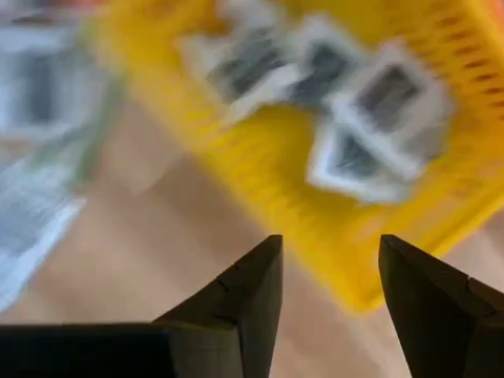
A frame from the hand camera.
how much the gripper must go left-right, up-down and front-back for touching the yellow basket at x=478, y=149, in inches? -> right by 3.0 inches; up by 0.6 inches; forward by 2.6 inches
